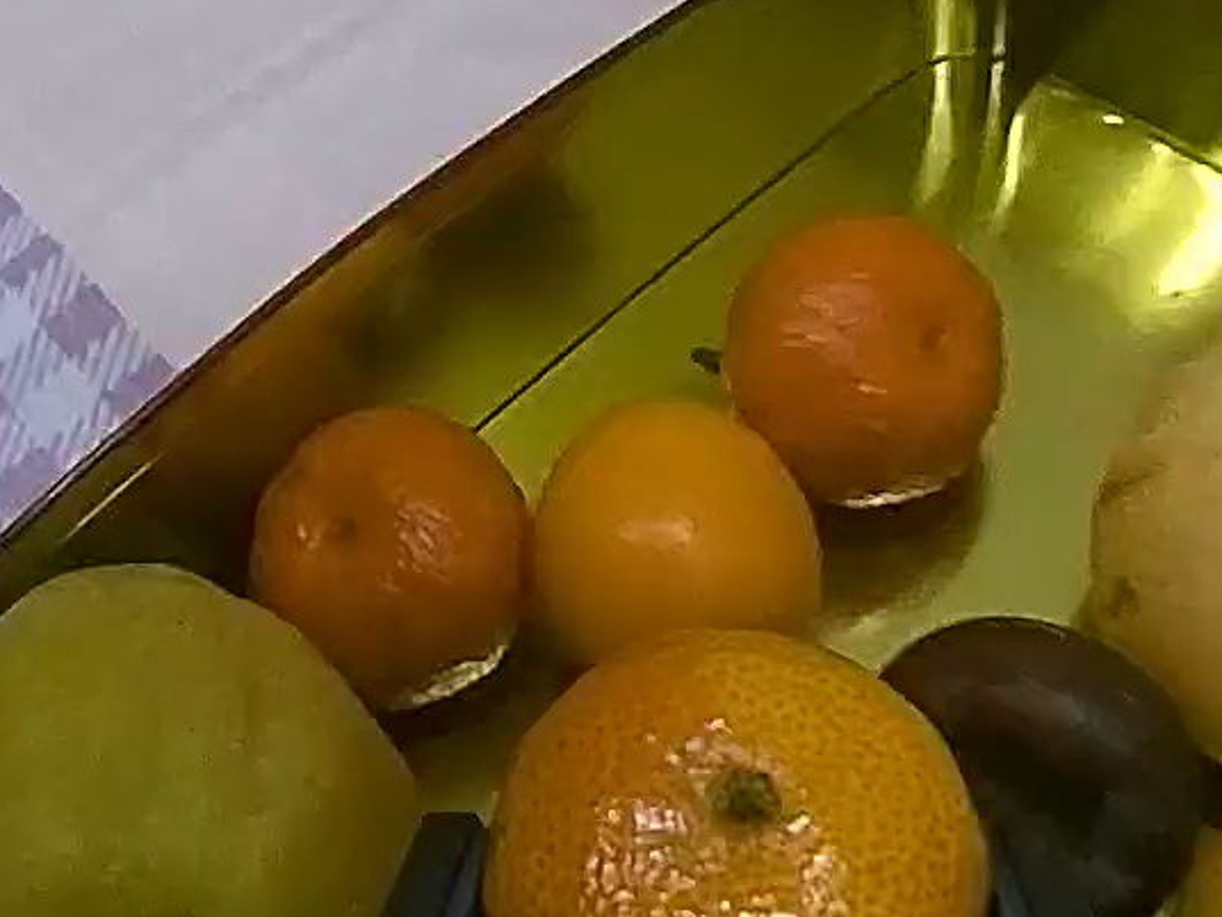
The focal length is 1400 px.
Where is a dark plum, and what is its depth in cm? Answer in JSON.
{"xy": [1074, 753], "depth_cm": 14.8}
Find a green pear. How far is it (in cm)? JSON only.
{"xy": [128, 845], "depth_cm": 12.1}
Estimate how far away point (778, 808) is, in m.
0.10
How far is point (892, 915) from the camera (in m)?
0.10
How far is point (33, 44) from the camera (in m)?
0.29
